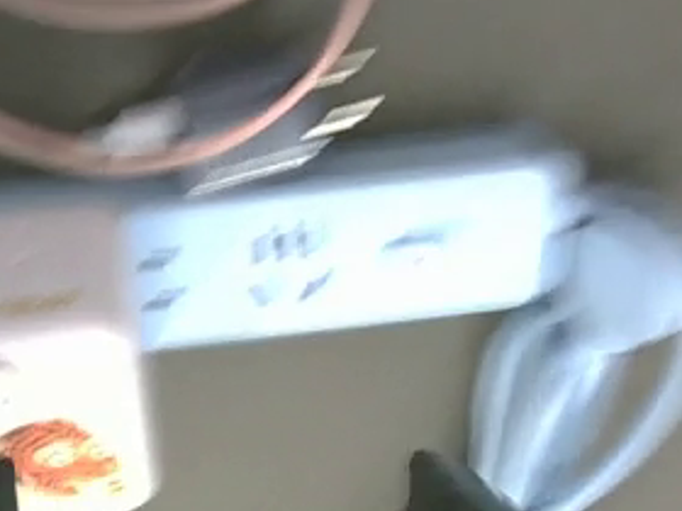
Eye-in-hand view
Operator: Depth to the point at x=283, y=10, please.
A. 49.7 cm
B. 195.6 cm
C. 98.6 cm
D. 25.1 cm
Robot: D.
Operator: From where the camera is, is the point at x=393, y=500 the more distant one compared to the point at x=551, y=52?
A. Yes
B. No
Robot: A.
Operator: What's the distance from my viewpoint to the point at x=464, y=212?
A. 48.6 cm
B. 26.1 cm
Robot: B.
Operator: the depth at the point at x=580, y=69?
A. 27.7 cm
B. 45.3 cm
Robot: A.
